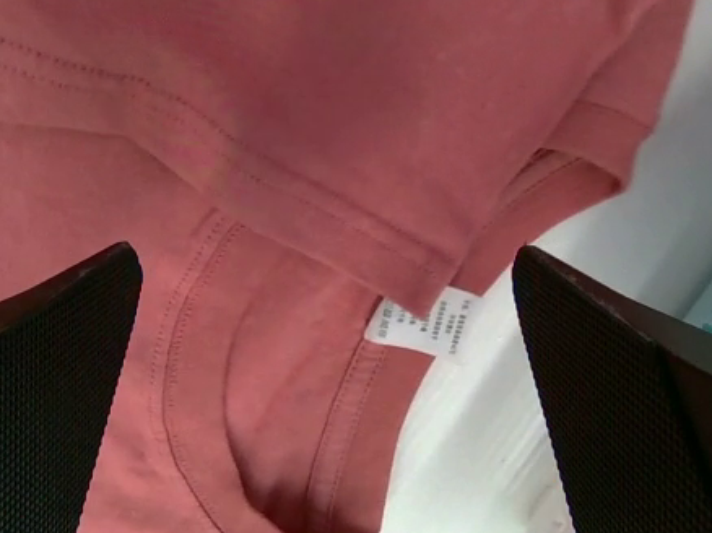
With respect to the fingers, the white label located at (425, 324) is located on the right.
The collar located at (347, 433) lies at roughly 23.3 cm from the camera.
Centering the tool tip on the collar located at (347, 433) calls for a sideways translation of 0.8 cm right.
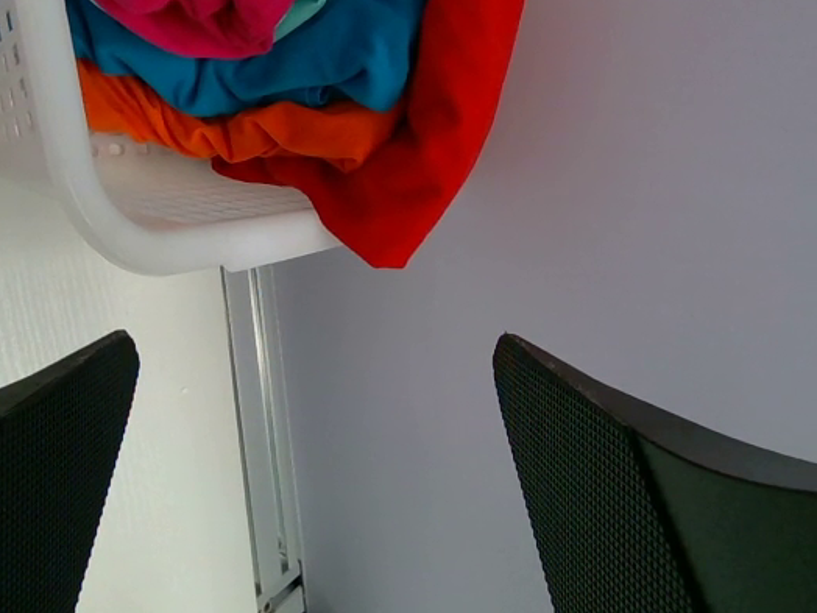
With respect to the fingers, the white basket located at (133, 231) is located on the left.
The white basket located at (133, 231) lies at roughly 17.8 cm from the camera.
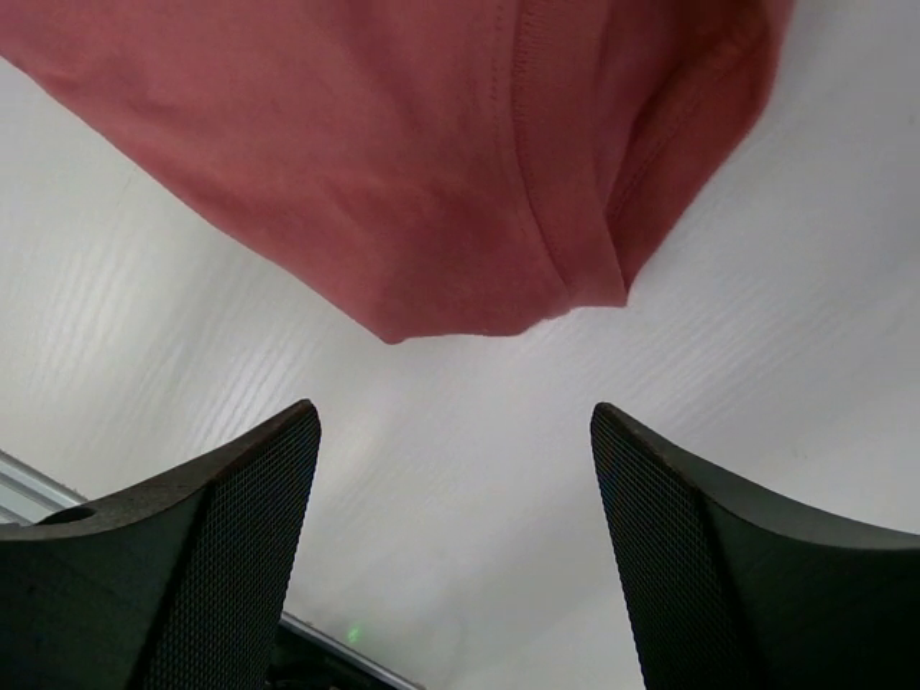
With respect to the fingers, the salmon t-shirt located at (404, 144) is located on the left.
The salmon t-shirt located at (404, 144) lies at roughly 15.2 cm from the camera.
